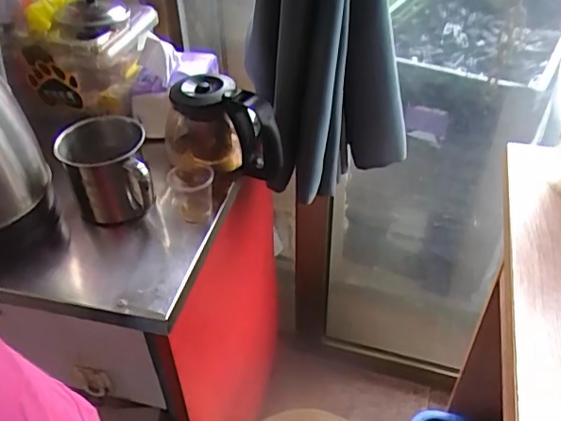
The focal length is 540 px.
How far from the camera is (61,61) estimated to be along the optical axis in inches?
28.98

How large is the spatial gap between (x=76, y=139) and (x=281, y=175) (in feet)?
0.816

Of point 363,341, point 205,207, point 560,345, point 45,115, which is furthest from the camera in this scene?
point 363,341

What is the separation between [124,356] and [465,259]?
665 mm

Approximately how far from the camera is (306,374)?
129.4 centimetres

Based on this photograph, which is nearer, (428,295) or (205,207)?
(205,207)

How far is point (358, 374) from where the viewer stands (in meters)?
1.310

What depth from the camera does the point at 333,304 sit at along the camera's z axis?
134.3cm

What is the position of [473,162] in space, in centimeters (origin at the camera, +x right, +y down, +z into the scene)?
(30.5, -7.5, 85.7)

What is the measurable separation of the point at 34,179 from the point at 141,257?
0.495 feet

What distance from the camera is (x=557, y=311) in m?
0.448

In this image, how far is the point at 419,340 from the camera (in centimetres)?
124.6

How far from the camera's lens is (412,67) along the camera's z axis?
4.026 feet

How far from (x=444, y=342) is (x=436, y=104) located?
0.525 m

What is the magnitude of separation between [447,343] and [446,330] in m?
0.027

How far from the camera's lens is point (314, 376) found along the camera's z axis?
50.81 inches

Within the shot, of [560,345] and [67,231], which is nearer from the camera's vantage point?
[560,345]

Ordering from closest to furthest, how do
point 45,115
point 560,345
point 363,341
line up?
1. point 560,345
2. point 45,115
3. point 363,341

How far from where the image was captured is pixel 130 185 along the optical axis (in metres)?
0.628

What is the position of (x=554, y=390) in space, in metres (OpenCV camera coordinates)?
(0.195, 0.128, 0.387)

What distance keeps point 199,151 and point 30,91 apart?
271 mm

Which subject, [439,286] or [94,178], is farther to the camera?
[439,286]

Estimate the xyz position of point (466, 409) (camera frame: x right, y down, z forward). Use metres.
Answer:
(0.288, 0.309, 0.845)
